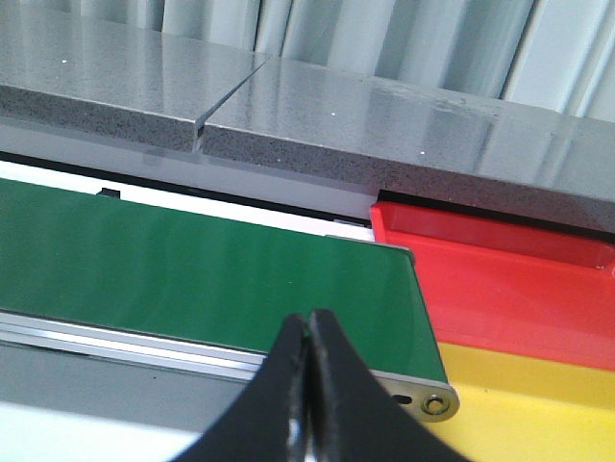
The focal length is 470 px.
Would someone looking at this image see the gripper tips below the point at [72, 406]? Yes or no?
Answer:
no
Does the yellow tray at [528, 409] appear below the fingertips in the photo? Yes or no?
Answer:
yes
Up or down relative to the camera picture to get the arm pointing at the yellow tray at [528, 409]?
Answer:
down
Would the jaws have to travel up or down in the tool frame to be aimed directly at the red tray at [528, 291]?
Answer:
down
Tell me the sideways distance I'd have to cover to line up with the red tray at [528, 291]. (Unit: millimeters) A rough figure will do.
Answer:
233 millimetres right
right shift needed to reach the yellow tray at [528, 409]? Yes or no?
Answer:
yes
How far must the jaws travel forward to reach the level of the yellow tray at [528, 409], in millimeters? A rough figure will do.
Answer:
approximately 173 millimetres
